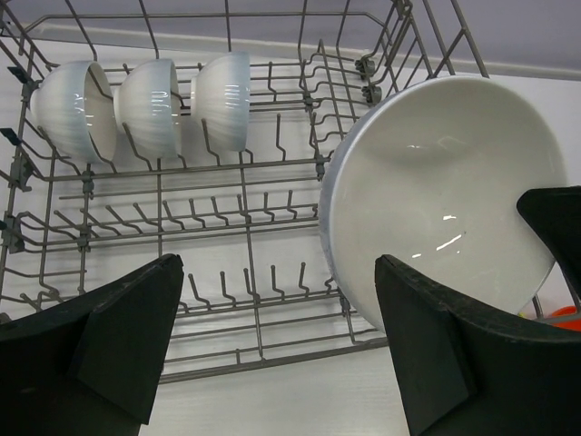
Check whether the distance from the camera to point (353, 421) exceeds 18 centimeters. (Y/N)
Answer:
Y
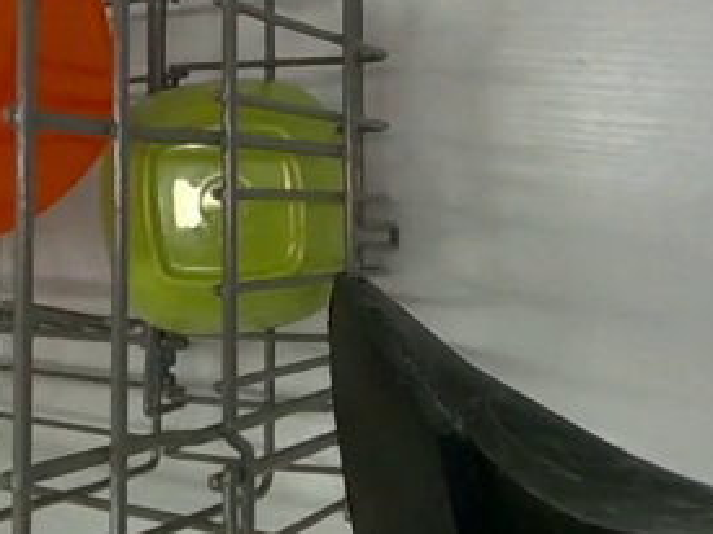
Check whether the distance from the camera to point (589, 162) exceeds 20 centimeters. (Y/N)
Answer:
Y
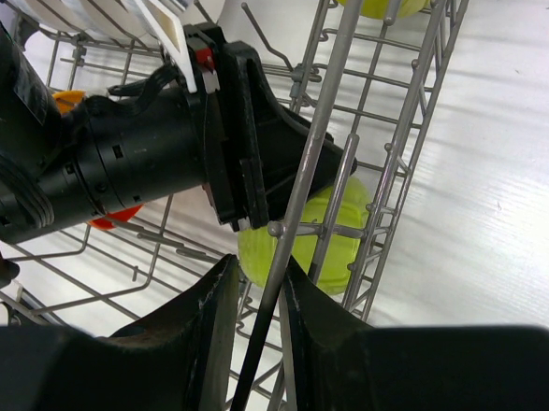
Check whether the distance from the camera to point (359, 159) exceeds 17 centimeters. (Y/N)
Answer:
Y
